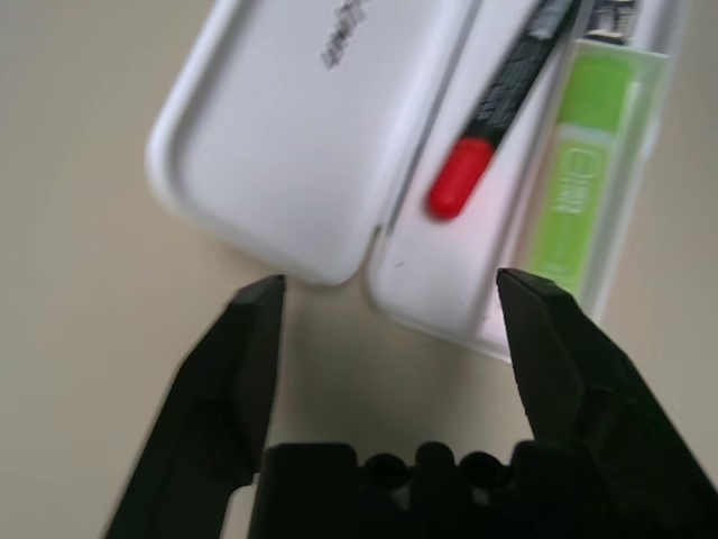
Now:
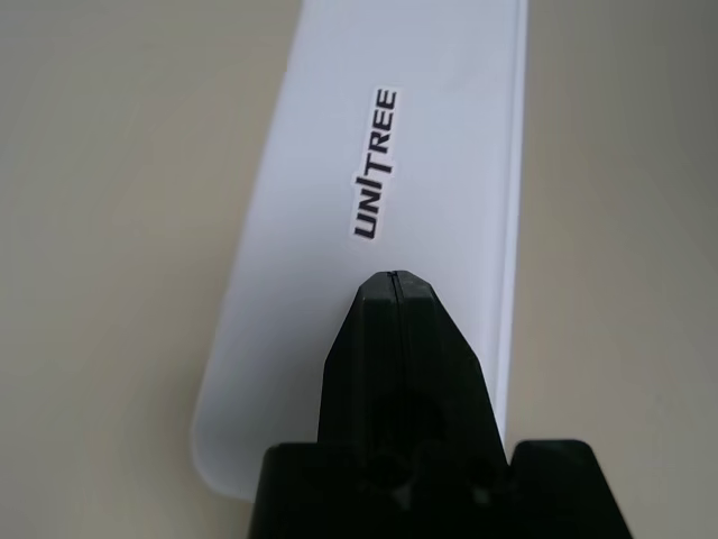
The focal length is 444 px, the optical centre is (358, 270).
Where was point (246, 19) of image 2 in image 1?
out of view
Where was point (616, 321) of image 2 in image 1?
[714, 244]
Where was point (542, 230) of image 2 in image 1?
[661, 156]
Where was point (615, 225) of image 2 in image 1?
out of view
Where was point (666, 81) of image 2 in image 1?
out of view
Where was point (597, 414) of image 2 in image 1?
[676, 316]
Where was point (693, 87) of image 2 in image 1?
out of view
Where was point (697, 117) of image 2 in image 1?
out of view
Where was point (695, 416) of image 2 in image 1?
out of view
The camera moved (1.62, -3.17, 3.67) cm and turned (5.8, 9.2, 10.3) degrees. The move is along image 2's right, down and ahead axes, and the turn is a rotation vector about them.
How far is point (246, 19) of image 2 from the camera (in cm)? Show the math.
Same point in image 1: out of view, so can't triangulate
Depth by eye ≈ 20.1 cm
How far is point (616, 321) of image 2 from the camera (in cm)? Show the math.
Same point in image 1: (714, 244)
Lens distortion: small
Without the rotation = (714, 244) rotated by (-5.8, -9.2, -10.3) degrees = (603, 239)
Parallax in y = 239 - 321 = -82 px
Pixels from centre = 239 - 270 = -31 px
Depth = (focal length * move down - pixels from centre * move ahead) / parallax = (444 * (-3.17) - (-31) * 3.67) / (-82) = (-1407.48 - (-113.77)) / (-82) = -1293.71 / (-82) = 15.8 cm
